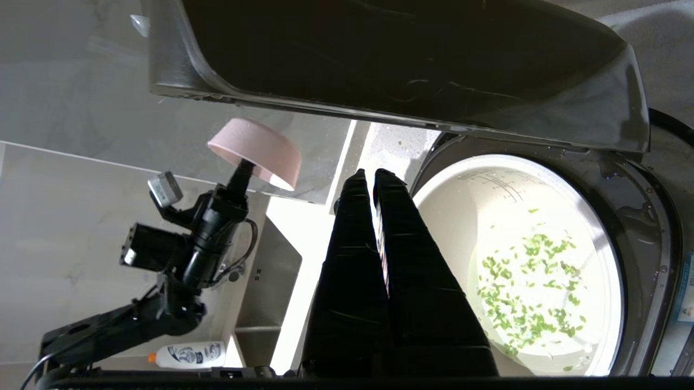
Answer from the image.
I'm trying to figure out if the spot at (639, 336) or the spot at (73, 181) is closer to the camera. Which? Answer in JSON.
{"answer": "spot at (639, 336)"}
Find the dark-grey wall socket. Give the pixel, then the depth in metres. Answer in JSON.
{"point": null, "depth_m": null}
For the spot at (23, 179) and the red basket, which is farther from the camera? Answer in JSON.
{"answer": null}
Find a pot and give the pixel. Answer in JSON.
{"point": [461, 227]}
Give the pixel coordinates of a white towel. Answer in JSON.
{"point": null}
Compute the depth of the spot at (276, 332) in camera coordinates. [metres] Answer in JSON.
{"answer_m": 1.45}
